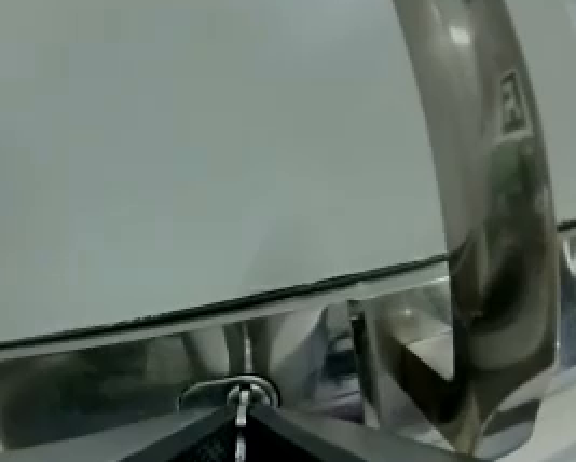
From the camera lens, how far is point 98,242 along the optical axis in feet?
0.379

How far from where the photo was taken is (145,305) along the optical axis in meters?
0.117

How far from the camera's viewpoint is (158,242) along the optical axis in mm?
118

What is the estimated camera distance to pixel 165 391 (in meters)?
0.110

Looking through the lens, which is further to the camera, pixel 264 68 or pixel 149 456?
pixel 264 68

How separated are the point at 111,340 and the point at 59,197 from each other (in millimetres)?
62

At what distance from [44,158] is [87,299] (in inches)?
2.46

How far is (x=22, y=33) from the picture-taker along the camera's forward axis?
0.358 ft

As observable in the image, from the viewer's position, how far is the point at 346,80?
0.124 m

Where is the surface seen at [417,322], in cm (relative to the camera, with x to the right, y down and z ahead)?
(4.7, 3.2, 11.2)

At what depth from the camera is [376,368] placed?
0.371 ft

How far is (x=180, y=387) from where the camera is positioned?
0.110m

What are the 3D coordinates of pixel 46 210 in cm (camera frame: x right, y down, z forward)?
(-9.9, -1.0, 11.3)

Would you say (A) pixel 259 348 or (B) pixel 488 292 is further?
(A) pixel 259 348

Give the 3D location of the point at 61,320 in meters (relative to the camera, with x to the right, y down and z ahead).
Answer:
(-0.094, 0.037, 0.114)

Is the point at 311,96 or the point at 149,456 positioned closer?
the point at 149,456

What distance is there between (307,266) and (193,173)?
5.6 centimetres

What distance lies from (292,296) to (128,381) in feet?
0.237

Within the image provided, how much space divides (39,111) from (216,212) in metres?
0.091

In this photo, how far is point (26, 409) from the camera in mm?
105
